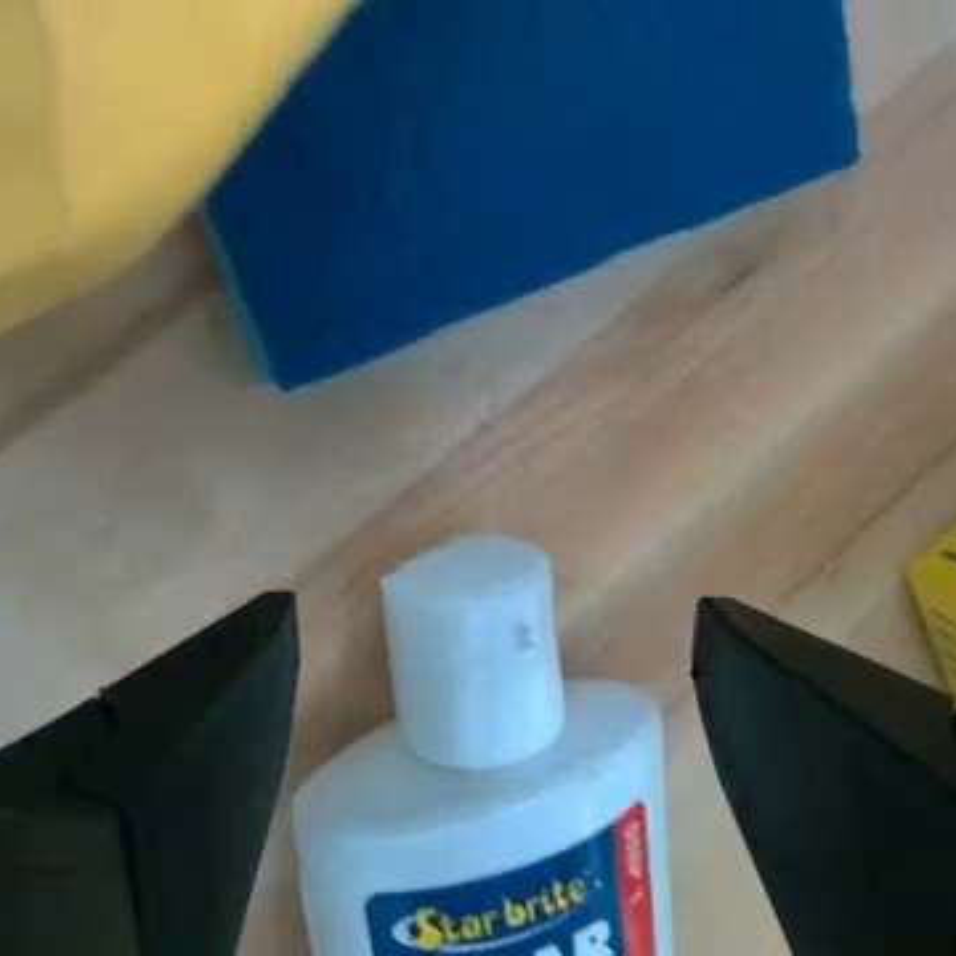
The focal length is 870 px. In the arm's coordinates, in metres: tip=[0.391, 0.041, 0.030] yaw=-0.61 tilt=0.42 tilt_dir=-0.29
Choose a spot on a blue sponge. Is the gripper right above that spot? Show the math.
Blue sponge: pixel (503, 136)
Spot straight below the gripper: (417, 565)
Gap right in the picture ≈ 0.012 m
Gap up in the picture ≈ 0.063 m
Picture right, in the arm's axes = (cos(yaw), sin(yaw)) = (cos(-0.61), sin(-0.61)) = (0.820, -0.573)
Picture up, in the arm's axes = (-sin(yaw), cos(yaw)) = (0.573, 0.820)
Move = gap right × picture right + gap up × picture up = 0.012 × (0.820, -0.573) + 0.063 × (0.573, 0.820) = (0.046, 0.045) m
Goal = tip + move = (0.391, 0.041) + (0.046, 0.045) = (0.437, 0.086) m
Length of the move = √(0.046² + 0.045²) = 0.064 m
Lined up (within 0.02 m)? 0.064 ≥ 0.02, so no
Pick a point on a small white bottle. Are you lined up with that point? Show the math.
Small white bottle: pixel (479, 821)
Spot straight below the gripper: (417, 565)
Gap right in the picture ≈ 0.004 m
Gap up in the picture ≈ -0.036 m
Picture right, in the arm's axes = (cos(yaw), sin(yaw)) = (cos(-0.61), sin(-0.61)) = (0.820, -0.573)
Picture up, in the arm's axes = (-sin(yaw), cos(yaw)) = (0.573, 0.820)
Move = gap right × picture right + gap up × picture up = 0.004 × (0.820, -0.573) + (-0.036) × (0.573, 0.820) = (-0.017, -0.032) m
Goal = tip + move = (0.391, 0.041) + (-0.017, -0.032) = (0.374, 0.009) m
Length of the move = √((-0.017)² + (-0.032)²) = 0.036 m
Lined up (within 0.02 m)? 0.036 ≥ 0.02, so no
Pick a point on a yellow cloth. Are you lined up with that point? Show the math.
Yellow cloth: pixel (19, 128)
Spot straight below the gripper: (417, 565)
Gap right in the picture ≈ -0.050 m
Gap up in the picture ≈ 0.058 m
Picture right, in the arm's axes = (cos(yaw), sin(yaw)) = (cos(-0.61), sin(-0.61)) = (0.820, -0.573)
Picture up, in the arm's axes = (-sin(yaw), cos(yaw)) = (0.573, 0.820)
Move = gap right × picture right + gap up × picture up = -0.050 × (0.820, -0.573) + 0.058 × (0.573, 0.820) = (-0.008, 0.076) m
Goal = tip + move = (0.391, 0.041) + (-0.008, 0.076) = (0.383, 0.117) m
Length of the move = √((-0.008)² + 0.076²) = 0.076 m
Lined up (within 0.02 m)? 0.076 ≥ 0.02, so no
